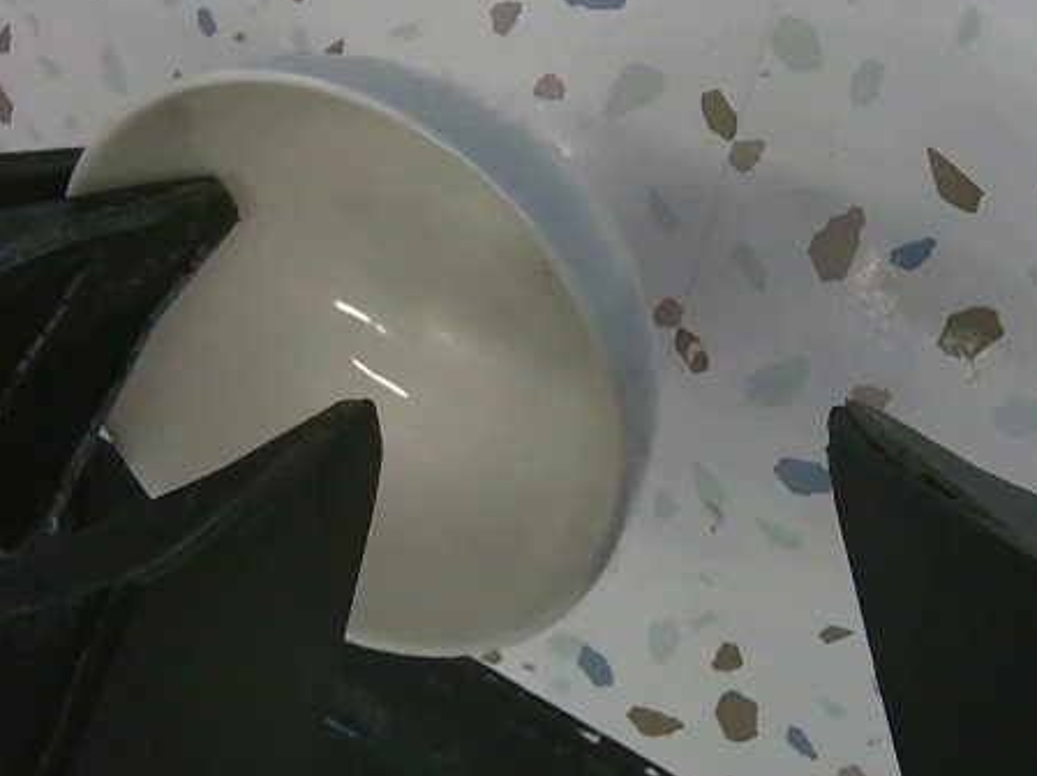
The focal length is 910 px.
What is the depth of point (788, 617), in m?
0.269
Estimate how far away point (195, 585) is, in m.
0.084
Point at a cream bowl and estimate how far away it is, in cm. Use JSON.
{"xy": [416, 262], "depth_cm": 20.6}
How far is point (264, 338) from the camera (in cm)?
20.5
